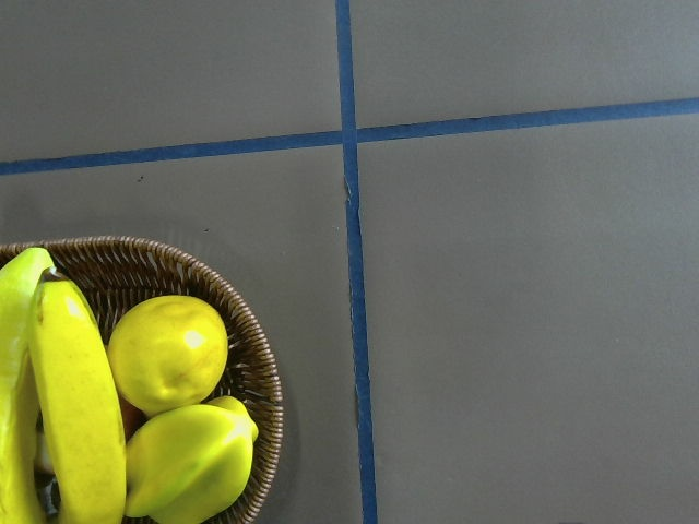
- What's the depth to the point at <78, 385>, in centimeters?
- Around 26.6cm.
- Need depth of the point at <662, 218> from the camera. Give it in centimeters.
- Around 33.6cm.
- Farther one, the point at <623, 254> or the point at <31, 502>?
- The point at <623, 254>.
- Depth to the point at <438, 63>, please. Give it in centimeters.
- Around 35.7cm.
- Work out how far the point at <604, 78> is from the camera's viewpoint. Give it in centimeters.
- Around 34.4cm.
